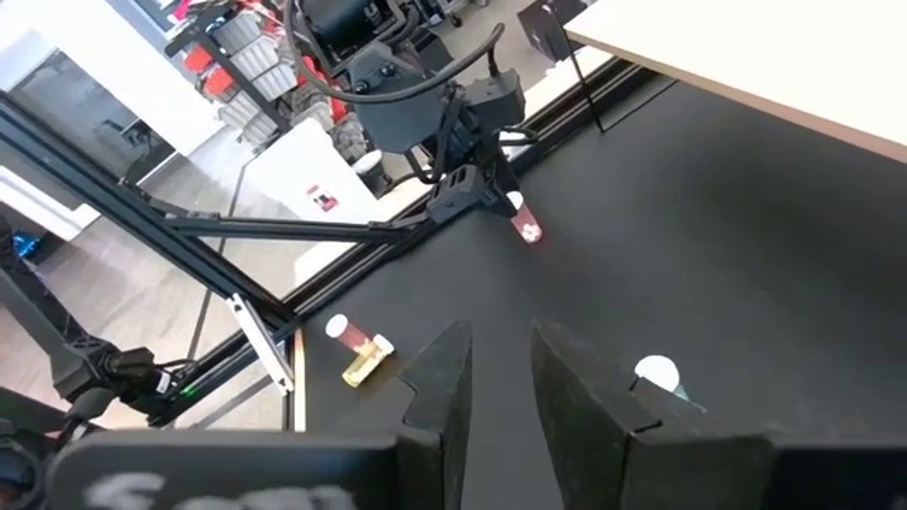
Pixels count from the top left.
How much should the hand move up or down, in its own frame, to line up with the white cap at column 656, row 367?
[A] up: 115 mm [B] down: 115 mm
B
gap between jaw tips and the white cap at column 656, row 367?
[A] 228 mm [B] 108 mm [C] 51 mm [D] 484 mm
A
